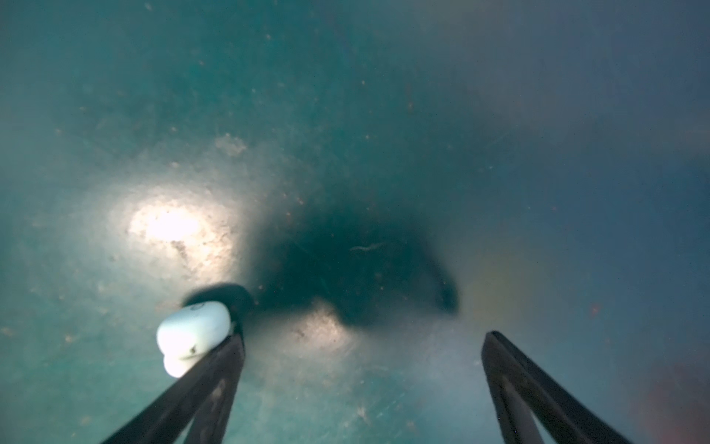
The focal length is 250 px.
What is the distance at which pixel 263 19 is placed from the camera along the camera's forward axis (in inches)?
3.03

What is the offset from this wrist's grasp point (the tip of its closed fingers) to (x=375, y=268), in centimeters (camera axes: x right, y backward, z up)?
(0.3, -0.4, 2.9)

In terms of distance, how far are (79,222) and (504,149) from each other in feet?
0.495

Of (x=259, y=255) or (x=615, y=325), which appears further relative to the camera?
(x=615, y=325)

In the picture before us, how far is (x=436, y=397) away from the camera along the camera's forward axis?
115mm

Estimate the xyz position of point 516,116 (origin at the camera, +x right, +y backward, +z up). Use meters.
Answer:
(0.061, -0.093, 0.032)

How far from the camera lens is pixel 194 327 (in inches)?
3.12

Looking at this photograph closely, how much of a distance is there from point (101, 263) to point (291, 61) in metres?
0.091

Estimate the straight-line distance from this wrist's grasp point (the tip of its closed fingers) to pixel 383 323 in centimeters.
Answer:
1.3

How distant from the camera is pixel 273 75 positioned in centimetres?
8.0

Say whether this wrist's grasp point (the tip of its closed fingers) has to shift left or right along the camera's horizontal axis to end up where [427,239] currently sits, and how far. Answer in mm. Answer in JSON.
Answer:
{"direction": "right", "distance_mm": 24}

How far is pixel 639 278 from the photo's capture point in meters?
0.116

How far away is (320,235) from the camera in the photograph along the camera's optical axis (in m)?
0.093

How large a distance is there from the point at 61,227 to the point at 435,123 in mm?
130

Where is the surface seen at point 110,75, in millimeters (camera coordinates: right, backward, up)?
(-74, -75, 37)

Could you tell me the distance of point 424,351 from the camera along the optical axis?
0.109 metres

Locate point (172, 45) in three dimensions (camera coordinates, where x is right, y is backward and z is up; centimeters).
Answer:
(-5.6, -7.6, 4.6)

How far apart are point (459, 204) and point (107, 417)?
0.158m

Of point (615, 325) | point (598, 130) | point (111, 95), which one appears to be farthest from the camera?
point (615, 325)

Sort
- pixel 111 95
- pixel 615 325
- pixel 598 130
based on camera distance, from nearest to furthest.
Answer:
pixel 111 95 < pixel 598 130 < pixel 615 325

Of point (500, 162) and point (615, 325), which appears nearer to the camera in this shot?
point (500, 162)

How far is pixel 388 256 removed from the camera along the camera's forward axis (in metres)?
0.098

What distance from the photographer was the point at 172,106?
0.079 metres

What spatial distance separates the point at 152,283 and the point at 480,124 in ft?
0.428

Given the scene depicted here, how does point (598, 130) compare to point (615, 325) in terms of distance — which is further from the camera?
point (615, 325)

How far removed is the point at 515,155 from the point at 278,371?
12.4cm

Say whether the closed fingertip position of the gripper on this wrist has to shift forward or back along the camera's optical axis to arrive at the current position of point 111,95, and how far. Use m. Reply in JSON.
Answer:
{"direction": "back", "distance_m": 0.018}
